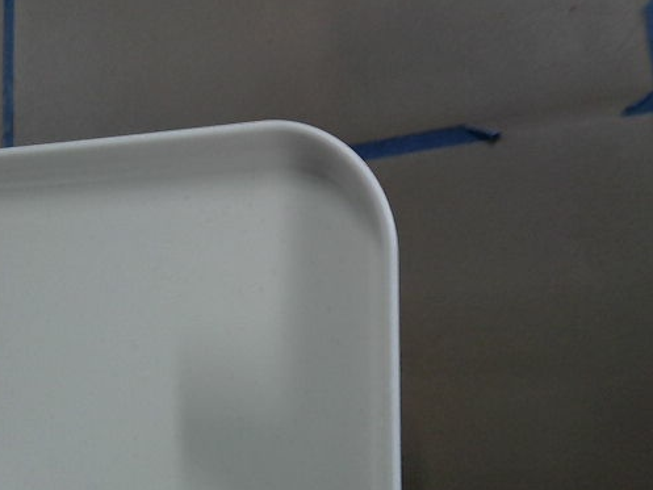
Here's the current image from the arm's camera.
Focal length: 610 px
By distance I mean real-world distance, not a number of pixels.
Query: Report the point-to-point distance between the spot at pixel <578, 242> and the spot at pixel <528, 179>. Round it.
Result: 4 centimetres
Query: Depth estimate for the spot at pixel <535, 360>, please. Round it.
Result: 27 centimetres
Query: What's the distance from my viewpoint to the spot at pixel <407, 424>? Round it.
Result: 29 centimetres
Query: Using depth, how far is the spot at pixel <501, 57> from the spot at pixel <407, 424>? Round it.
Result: 19 centimetres
